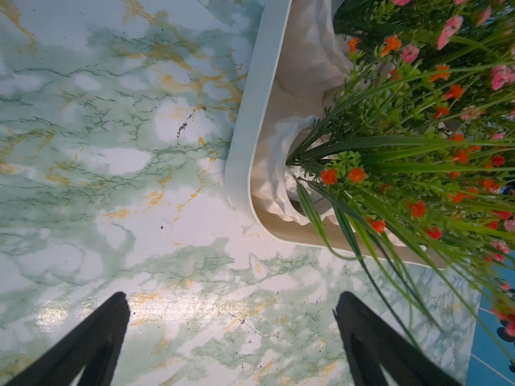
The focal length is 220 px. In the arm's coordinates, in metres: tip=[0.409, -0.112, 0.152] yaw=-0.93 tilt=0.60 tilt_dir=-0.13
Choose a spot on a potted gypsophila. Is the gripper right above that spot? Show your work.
Potted gypsophila: at (423, 153)
Going straight down, the gripper lands at: (170, 228)
Offset right in the picture ≈ 0.121 m
Offset up in the picture ≈ 0.064 m
Picture right, in the arm's axes = (cos(yaw), sin(yaw)) = (cos(-0.93), sin(-0.93)) = (0.598, -0.802)
Picture up, in the arm's axes = (-sin(yaw), cos(yaw)) = (0.802, 0.598)
Move = offset right × picture right + offset up × picture up = 0.121 × (0.598, -0.802) + 0.064 × (0.802, 0.598) = (0.124, -0.059) m
Target = tip + move = (0.409, -0.112) + (0.124, -0.059) = (0.533, -0.171) m
Distance to move = √(0.124² + (-0.059)²) = 0.137 m
Lined up (within 0.02 m)? 0.137 ≥ 0.02, so no
